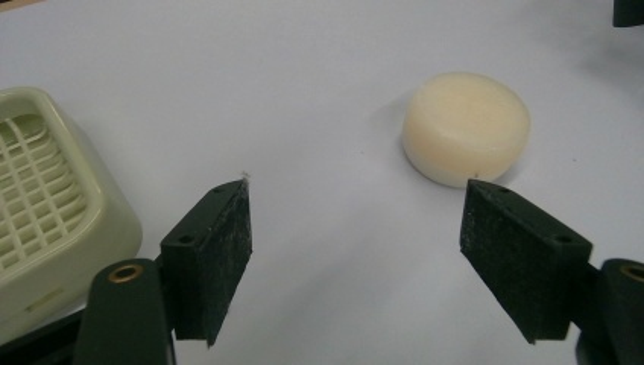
> I'm trying to figure out how much farther back the point at x=640, y=187 is than the pale green slatted soap dish at x=46, y=212. Any idea?
It's 30 millimetres deeper.
> I'm trying to figure out how much farther back the point at x=307, y=101 is than the point at x=413, y=324. Any idea?
It's 81 millimetres deeper.
> I'm trying to figure out how much farther back the point at x=625, y=195 is than the point at x=76, y=297. Any idea?
It's 41 millimetres deeper.
> Depth to the round cream soap bar at x=464, y=128, please.
The camera is 169 millimetres from the round cream soap bar at x=464, y=128.
> What distance separates the round cream soap bar at x=464, y=128 from the pale green slatted soap dish at x=46, y=212?
About 213 millimetres, straight-line.
> How far back from the lens is the point at x=450, y=210?
Roughly 180 millimetres from the viewpoint.
